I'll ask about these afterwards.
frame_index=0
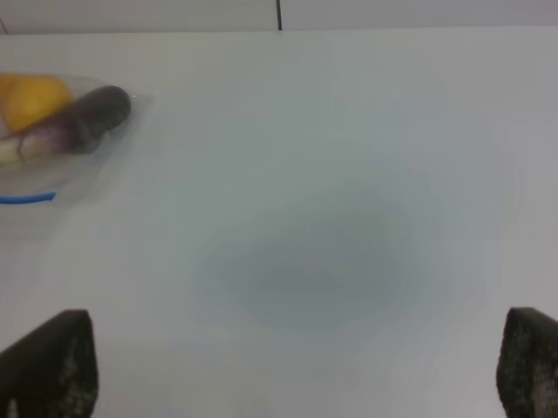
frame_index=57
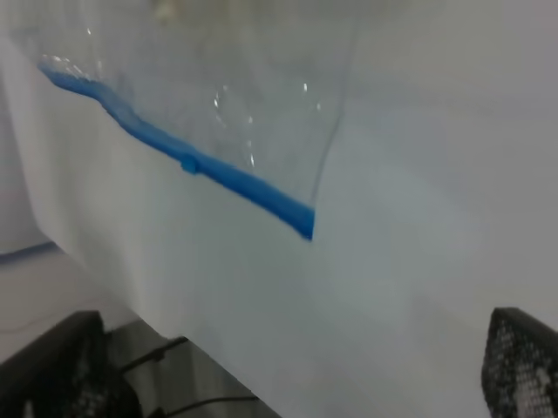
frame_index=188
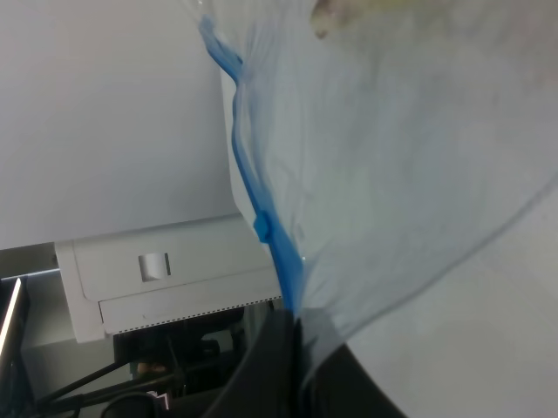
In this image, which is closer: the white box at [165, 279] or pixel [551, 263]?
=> Pixel [551, 263]
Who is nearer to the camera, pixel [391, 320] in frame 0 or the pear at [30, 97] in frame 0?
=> Pixel [391, 320] in frame 0
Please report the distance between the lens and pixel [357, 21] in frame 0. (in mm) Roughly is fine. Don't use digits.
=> Six hundred sixty-six millimetres
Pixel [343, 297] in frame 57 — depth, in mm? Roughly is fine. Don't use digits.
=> Two hundred eighty-eight millimetres
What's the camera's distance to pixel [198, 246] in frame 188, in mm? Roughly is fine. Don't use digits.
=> One thousand one hundred ninety-five millimetres
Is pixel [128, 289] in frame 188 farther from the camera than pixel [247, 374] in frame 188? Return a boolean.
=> True
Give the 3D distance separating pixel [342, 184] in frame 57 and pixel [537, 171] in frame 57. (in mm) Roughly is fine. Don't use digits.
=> Ninety-nine millimetres
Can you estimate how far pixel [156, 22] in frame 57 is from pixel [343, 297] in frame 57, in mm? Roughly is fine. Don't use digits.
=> Two hundred thirty-two millimetres
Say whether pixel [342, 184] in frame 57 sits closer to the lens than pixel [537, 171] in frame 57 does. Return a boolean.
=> False
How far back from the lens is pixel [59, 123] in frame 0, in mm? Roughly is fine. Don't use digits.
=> Five hundred eight millimetres
